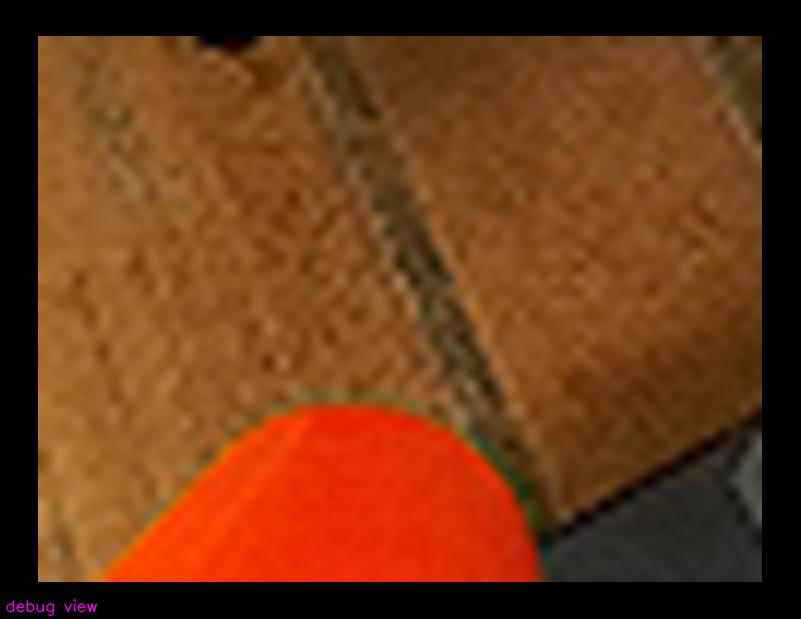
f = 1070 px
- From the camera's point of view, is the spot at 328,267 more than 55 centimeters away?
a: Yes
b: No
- a
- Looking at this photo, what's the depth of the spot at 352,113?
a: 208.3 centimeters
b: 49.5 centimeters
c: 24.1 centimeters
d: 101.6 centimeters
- d
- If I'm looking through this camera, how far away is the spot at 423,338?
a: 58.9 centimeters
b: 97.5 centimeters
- b
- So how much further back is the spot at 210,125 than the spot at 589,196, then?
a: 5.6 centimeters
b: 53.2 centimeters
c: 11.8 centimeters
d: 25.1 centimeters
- d
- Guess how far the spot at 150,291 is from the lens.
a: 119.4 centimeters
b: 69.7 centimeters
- a
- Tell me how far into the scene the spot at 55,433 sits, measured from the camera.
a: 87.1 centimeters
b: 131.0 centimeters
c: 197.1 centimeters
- b
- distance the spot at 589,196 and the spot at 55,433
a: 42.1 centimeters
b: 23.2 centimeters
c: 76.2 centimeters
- c
